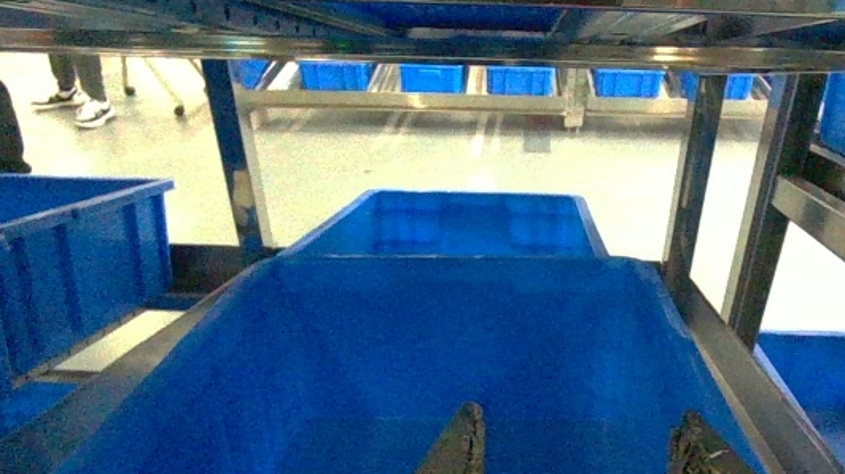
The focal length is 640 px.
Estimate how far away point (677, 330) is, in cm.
43.7
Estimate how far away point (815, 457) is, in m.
0.528
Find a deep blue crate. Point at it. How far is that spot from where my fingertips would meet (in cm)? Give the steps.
Where the fingertips would meet: at (567, 436), depth: about 10.1 cm
Deep blue crate: at (385, 221), depth: about 99.3 cm
Ahead = object depth - fingertip depth = 99.3 - 10.1 = 89.2 cm
Right of the fingertips: about -20.2 cm
Down from the fingertips: about -13.1 cm
Total distance = sqrt(ahead^2 + right^2 + down^2) = sqrt(89.2^2 + (-20.2)^2 + (-13.1)^2) = 92.4 cm
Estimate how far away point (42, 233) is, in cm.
72.7
